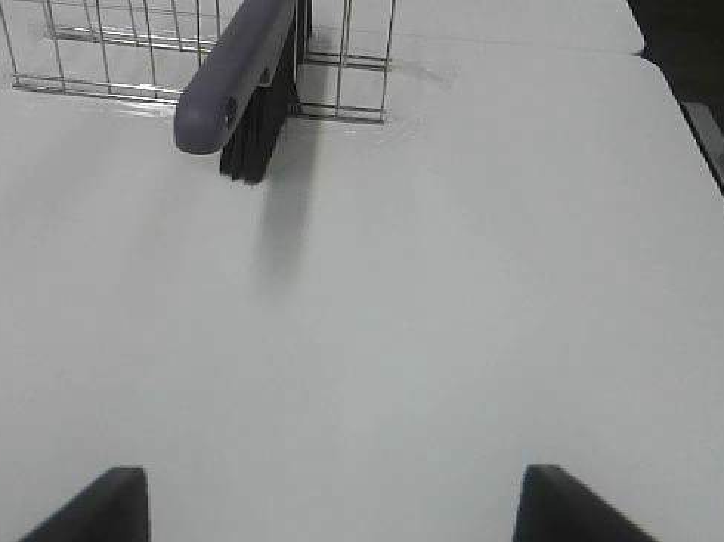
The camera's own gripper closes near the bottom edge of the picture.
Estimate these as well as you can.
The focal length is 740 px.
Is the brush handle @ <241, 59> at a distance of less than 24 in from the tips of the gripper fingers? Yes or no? Yes.
